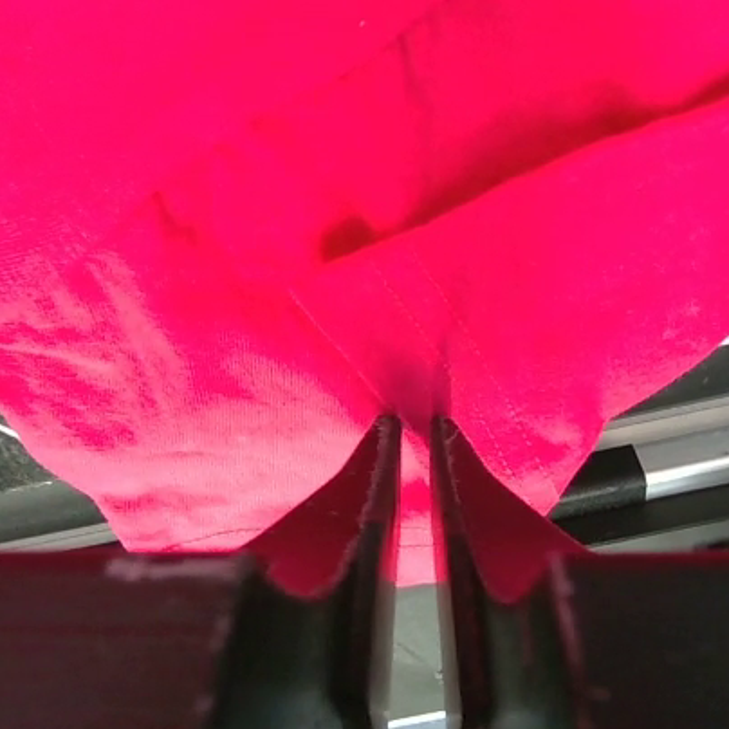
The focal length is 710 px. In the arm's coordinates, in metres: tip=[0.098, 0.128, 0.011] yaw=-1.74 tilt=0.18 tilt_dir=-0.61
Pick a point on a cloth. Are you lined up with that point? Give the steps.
Cloth: at (240, 181)
Where the gripper would land: (412, 421)
Offset right in the picture ≈ -0.026 m
Offset up in the picture ≈ 0.058 m
Picture right, in the arm's axes = (cos(yaw), sin(yaw)) = (cos(-1.74), sin(-1.74)) = (-0.168, -0.986)
Picture up, in the arm's axes = (-sin(yaw), cos(yaw)) = (0.986, -0.168)
Move = offset right · picture right + offset up · picture up = -0.026 · (-0.168, -0.986) + 0.058 · (0.986, -0.168) = (0.062, 0.016) m
New position = tip + move = (0.098, 0.128) + (0.062, 0.016) = (0.160, 0.144) m
Length of the move = √(0.062² + 0.016²) = 0.064 m
Lined up (within 0.02 m)? 0.064 ≥ 0.02, so no
